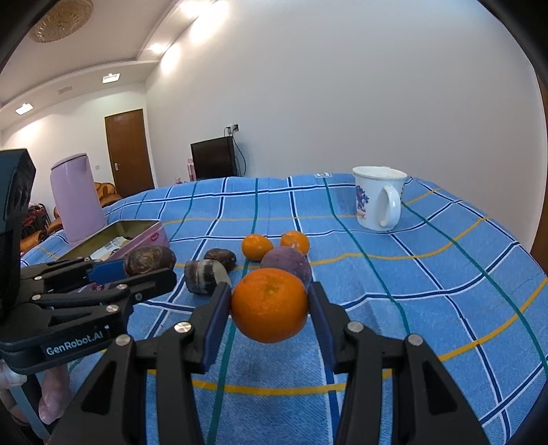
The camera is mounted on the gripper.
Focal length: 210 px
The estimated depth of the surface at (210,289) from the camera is 20.6 centimeters.
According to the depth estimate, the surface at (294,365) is 13.4 centimeters from the camera.
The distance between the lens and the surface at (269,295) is 10.7 centimeters.
